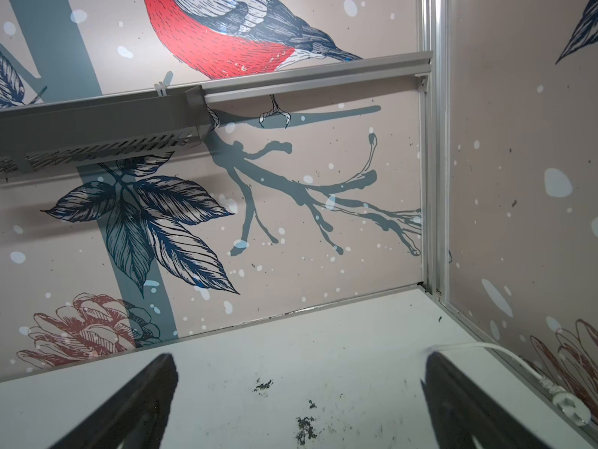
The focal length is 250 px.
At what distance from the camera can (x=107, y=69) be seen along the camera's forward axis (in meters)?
0.42

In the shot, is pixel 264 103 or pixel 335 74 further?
pixel 264 103

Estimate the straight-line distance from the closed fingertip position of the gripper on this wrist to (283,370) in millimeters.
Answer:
343

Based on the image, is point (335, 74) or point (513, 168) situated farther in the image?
point (335, 74)

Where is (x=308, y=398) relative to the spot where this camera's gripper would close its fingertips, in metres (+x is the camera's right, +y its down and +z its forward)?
(0.014, 0.173, 0.252)

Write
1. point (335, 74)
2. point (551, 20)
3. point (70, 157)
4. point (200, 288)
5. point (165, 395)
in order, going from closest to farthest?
point (165, 395)
point (551, 20)
point (70, 157)
point (335, 74)
point (200, 288)

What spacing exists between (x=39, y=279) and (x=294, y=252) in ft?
1.62

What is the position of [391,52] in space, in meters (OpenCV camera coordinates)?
(0.168, -0.294, 0.454)

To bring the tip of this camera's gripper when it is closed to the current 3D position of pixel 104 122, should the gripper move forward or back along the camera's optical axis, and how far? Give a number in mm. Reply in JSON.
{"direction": "forward", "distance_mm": 194}

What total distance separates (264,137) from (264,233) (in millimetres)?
177

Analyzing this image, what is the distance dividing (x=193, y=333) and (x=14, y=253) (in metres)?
0.35

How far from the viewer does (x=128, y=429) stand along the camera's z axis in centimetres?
7.1

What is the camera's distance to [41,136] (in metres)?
0.28

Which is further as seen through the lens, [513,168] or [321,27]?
[321,27]

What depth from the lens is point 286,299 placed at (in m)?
0.56

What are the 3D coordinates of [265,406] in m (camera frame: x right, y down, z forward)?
(-0.046, 0.232, 0.346)

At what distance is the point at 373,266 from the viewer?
562mm

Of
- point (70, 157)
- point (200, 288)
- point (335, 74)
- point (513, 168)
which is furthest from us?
point (200, 288)

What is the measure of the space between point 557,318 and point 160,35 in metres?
0.70

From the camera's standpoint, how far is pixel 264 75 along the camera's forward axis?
39.6cm

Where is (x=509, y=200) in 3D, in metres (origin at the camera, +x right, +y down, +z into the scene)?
(0.297, -0.032, 0.353)

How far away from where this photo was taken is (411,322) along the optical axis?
0.45m

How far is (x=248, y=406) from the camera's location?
0.35 m

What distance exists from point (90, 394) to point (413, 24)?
2.634 feet

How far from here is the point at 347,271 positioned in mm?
559

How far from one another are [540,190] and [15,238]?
83.3 cm

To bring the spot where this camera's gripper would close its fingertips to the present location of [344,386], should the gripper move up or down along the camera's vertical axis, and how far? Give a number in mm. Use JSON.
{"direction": "down", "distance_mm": 163}
